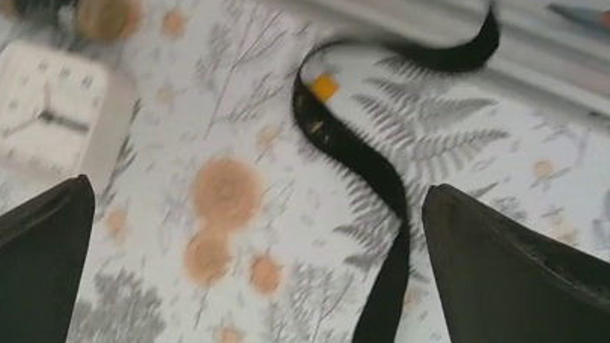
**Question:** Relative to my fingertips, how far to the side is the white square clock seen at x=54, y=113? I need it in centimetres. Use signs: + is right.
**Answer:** -13.2

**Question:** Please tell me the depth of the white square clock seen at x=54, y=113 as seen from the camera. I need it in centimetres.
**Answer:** 37.8

